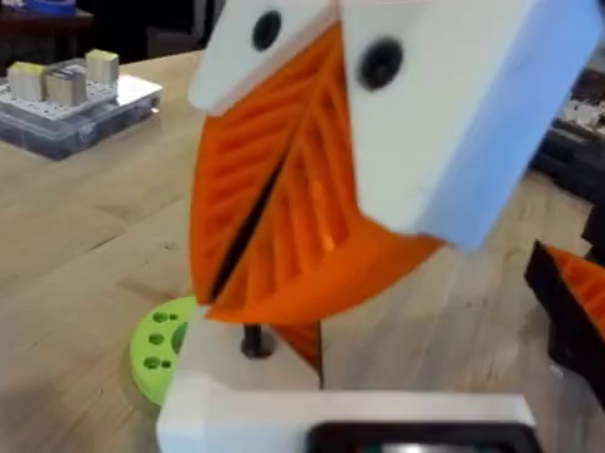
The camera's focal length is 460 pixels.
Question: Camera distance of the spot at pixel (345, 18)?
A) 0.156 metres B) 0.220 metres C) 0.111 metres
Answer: C) 0.111 metres

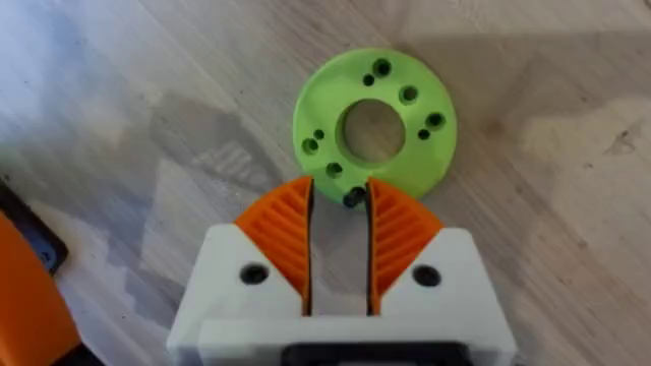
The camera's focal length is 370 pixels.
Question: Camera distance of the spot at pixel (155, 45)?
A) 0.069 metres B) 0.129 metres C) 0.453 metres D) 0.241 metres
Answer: D) 0.241 metres

